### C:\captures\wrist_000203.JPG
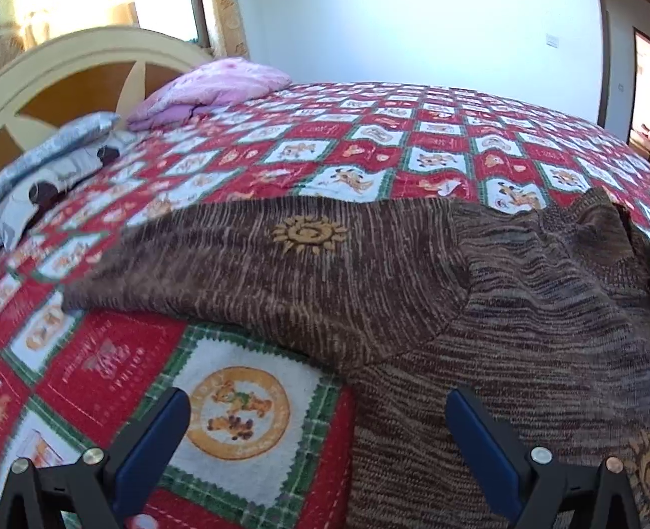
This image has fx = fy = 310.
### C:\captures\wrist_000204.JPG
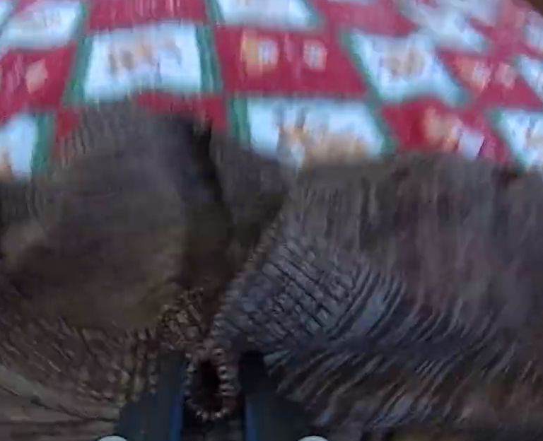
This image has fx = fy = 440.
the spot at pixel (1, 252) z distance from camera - 14 cm
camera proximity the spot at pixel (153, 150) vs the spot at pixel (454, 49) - the spot at pixel (153, 150)
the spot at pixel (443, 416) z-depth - 12 cm
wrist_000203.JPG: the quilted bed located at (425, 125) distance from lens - 49 cm
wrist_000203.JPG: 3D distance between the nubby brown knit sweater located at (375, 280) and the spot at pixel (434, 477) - 11 cm
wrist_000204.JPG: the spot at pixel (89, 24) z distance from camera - 31 cm
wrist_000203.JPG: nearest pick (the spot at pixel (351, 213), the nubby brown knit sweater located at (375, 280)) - the nubby brown knit sweater located at (375, 280)
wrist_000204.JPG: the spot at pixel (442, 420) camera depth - 12 cm
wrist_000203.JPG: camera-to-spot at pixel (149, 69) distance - 96 cm
